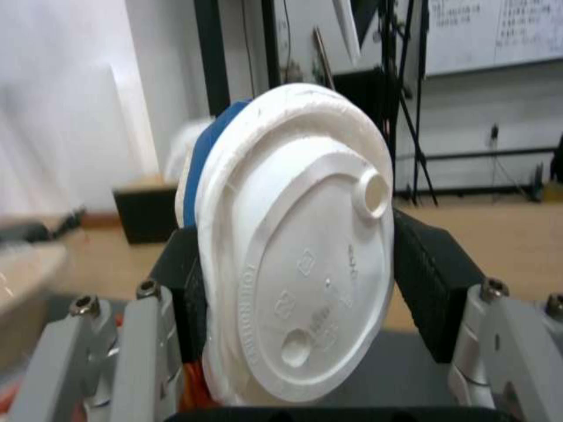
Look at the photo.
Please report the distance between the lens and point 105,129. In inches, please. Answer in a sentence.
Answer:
From the lens, point 105,129 is about 21.1 inches away.
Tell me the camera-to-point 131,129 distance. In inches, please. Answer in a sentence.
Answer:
Point 131,129 has a depth from the camera of 21.2 inches.
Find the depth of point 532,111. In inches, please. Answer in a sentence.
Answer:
Point 532,111 is at a depth of 81.6 inches.
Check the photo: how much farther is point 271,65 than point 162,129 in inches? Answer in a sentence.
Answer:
The camera's distance to point 271,65 is greater than its distance to point 162,129 by 18.2 inches.
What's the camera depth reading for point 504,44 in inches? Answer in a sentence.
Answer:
In camera coordinates, point 504,44 has a depth of 72.2 inches.
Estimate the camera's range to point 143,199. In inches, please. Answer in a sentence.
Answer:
In camera coordinates, point 143,199 has a depth of 18.7 inches.
